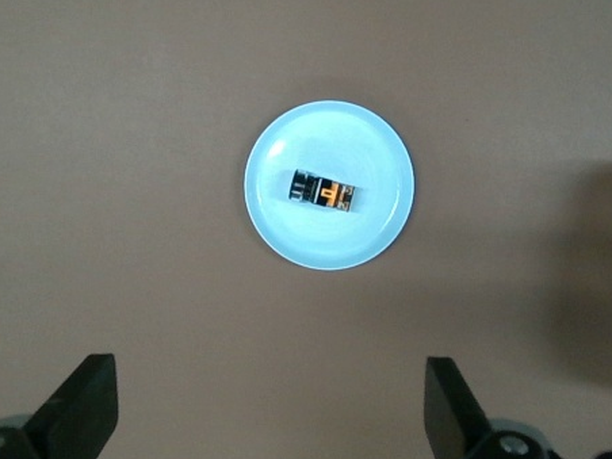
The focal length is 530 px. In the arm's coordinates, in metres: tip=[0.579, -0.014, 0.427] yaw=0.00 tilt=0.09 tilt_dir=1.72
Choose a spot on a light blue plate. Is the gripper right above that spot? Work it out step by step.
Light blue plate: pixel (333, 140)
Going straight down, the gripper lands at: (300, 243)
Gap right in the picture ≈ 0.039 m
Gap up in the picture ≈ 0.115 m
Picture right, in the arm's axes = (cos(yaw), sin(yaw)) = (cos(0.00), sin(0.00)) = (1.000, 0.000)
Picture up, in the arm's axes = (-sin(yaw), cos(yaw)) = (0.000, 1.000)
Move = gap right × picture right + gap up × picture up = 0.039 × (1.000, 0.000) + 0.115 × (0.000, 1.000) = (0.039, 0.115) m
New position = tip + move = (0.579, -0.014) + (0.039, 0.115) = (0.618, 0.101) m
Distance to move = √(0.039² + 0.115²) = 0.121 m
Lined up (within 0.02 m)? 0.121 ≥ 0.02, so no
